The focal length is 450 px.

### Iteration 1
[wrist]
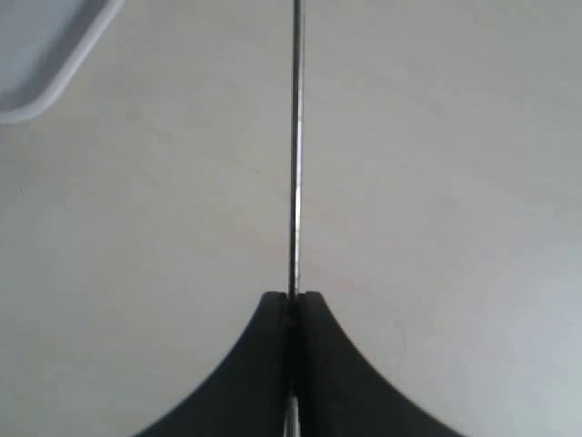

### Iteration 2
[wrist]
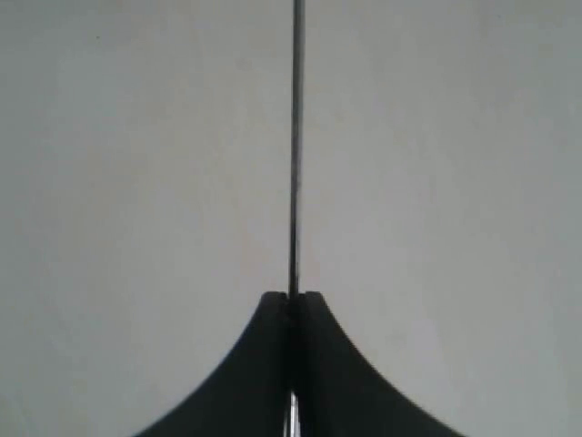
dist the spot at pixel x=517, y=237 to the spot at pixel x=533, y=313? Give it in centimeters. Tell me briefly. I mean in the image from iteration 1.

Estimated: 4.8 cm.

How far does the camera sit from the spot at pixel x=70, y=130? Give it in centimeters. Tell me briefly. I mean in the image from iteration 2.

Somewhere near 20.2 cm.

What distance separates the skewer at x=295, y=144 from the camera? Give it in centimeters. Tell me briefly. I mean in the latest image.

I'd say 23.8 cm.

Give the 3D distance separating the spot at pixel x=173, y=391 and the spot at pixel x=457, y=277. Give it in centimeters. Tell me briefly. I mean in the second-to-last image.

Close to 17.4 cm.

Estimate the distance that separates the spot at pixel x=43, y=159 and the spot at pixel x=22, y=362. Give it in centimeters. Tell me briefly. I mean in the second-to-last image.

My estimate is 10.2 cm.

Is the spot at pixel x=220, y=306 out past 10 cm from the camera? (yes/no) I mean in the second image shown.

Yes

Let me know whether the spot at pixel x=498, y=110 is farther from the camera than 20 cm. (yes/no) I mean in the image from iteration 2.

Yes

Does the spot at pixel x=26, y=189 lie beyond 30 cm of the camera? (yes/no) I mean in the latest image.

No

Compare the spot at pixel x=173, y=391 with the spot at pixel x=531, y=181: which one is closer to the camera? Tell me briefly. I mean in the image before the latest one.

I'd say the spot at pixel x=173, y=391.

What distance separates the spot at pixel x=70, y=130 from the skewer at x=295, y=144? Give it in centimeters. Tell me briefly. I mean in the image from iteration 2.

It's about 10.7 cm.

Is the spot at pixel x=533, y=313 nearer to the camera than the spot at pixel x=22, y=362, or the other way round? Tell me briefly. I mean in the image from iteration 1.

the spot at pixel x=22, y=362

